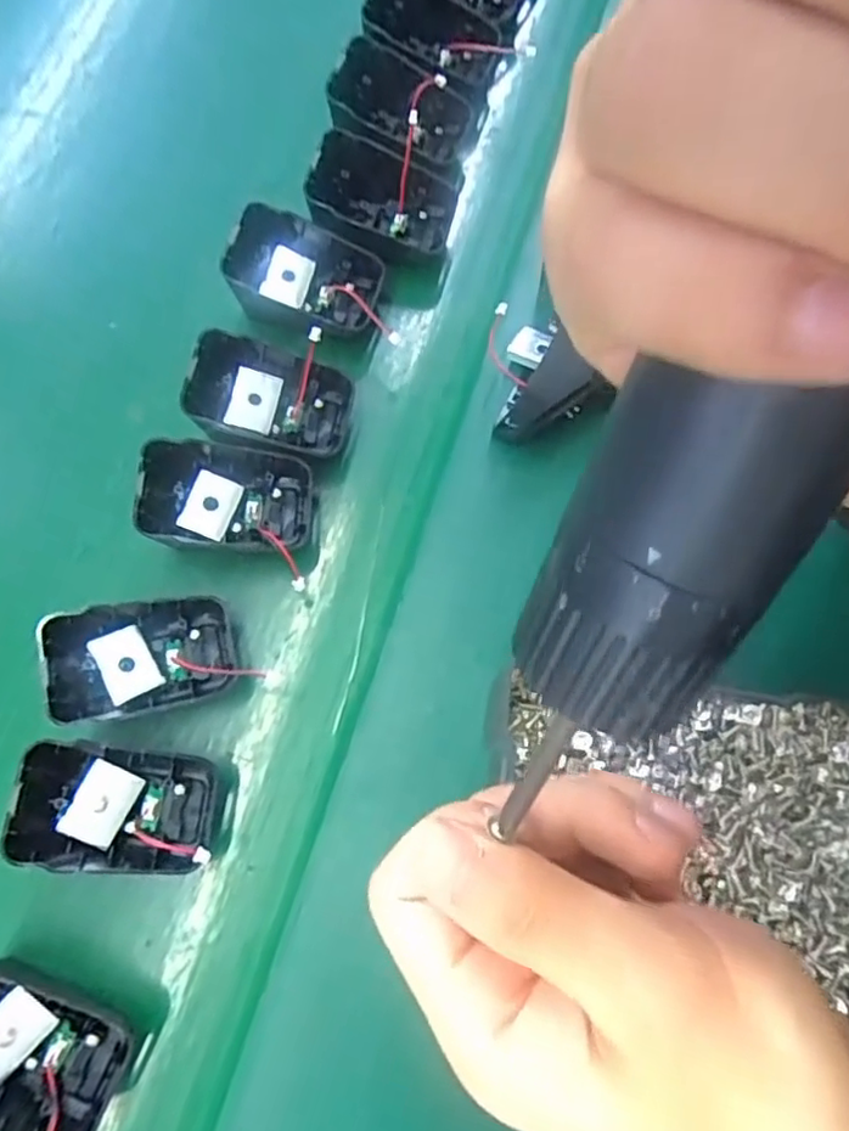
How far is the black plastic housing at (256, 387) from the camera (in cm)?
32.4
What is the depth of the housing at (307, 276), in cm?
34.0
